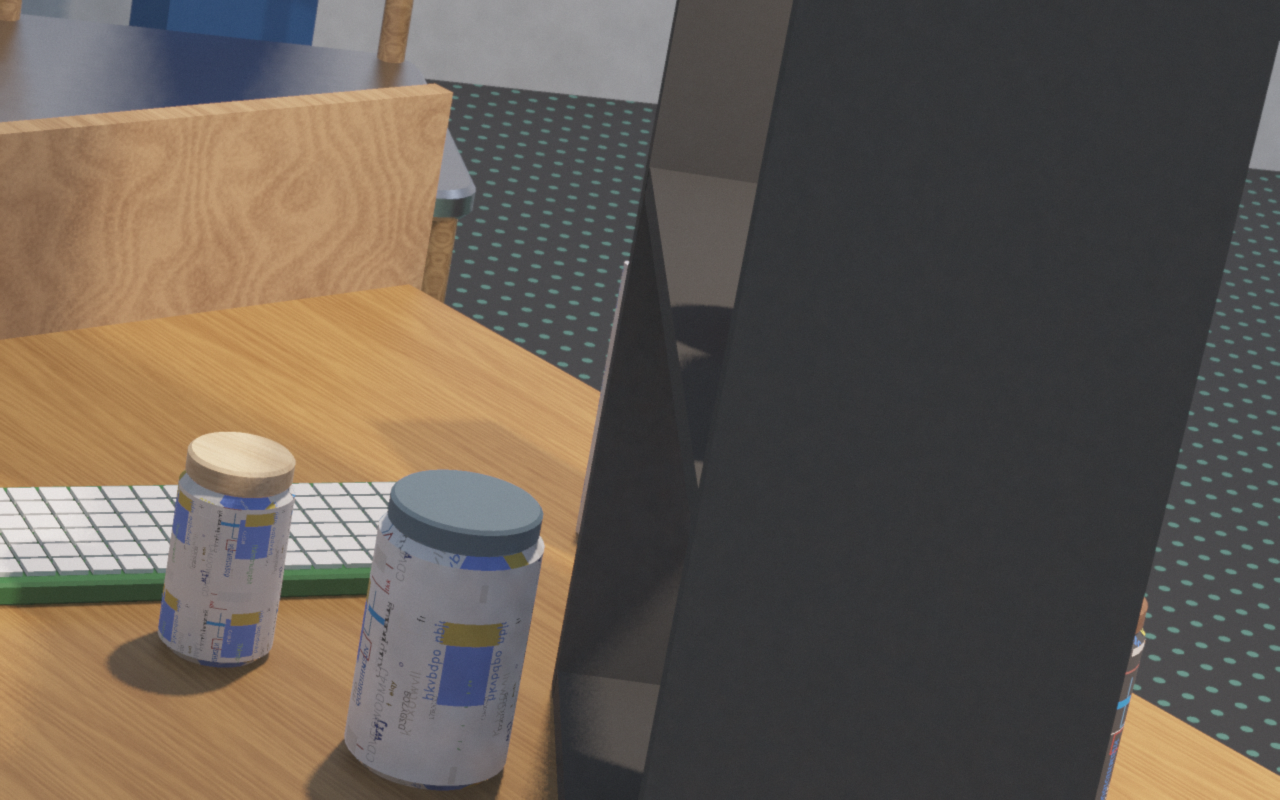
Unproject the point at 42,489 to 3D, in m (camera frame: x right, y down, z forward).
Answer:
(-0.348, 0.052, 2.179)

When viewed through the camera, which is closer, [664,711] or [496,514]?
[664,711]

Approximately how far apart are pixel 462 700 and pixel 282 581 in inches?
9.42

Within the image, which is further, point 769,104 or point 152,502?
point 152,502

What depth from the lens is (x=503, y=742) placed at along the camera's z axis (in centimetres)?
196.2

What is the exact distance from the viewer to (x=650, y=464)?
202.9cm

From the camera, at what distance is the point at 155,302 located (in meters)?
2.509

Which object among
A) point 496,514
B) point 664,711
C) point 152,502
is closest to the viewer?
point 664,711

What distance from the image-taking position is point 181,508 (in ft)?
6.617

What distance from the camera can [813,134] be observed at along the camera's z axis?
4.878 ft

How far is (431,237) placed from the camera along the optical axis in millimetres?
3380

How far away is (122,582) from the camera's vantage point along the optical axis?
6.858 feet

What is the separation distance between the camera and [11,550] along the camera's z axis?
2101mm

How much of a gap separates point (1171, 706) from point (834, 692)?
2.196m

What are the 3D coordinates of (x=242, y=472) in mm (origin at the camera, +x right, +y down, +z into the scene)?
(-212, 39, 1998)

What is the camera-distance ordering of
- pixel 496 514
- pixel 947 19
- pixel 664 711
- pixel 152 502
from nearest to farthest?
pixel 947 19 → pixel 664 711 → pixel 496 514 → pixel 152 502

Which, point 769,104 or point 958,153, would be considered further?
point 769,104

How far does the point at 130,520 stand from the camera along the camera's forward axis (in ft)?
7.087

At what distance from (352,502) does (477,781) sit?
329 mm

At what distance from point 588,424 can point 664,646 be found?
0.423 m

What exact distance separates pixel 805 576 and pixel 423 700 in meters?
0.418

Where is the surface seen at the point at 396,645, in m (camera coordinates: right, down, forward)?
(-0.125, 0.126, 1.922)

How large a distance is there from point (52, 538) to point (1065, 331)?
0.789 meters
